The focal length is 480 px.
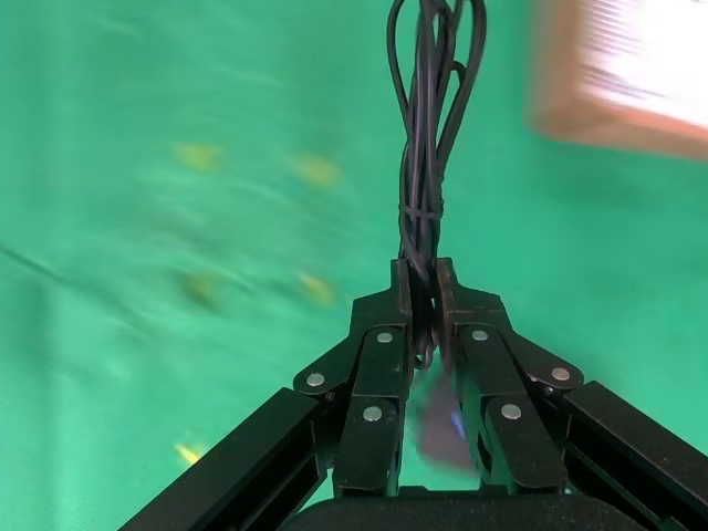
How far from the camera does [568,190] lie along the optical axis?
281 millimetres

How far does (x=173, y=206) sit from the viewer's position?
0.23 meters

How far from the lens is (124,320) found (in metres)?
0.23

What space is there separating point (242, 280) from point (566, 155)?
0.20 m

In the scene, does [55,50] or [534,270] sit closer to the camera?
[55,50]

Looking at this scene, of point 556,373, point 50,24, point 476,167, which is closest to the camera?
point 556,373

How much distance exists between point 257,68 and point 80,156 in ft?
0.29

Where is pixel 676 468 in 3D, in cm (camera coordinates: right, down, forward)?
(5.3, 3.3, 7.4)

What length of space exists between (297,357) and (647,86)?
0.26 metres

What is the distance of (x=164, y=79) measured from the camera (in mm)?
225

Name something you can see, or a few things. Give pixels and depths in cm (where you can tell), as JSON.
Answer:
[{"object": "box", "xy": [695, 122], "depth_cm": 28.5}, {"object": "cord", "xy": [424, 133]}, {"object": "mouse", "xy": [435, 425]}]

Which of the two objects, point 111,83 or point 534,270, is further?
point 534,270

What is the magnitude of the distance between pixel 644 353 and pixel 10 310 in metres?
0.35

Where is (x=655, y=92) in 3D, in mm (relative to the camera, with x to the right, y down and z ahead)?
(183, -106, 279)

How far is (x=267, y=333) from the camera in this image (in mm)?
248

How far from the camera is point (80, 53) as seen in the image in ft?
0.71

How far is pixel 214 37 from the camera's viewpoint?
228mm

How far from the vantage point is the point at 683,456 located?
2.99 inches
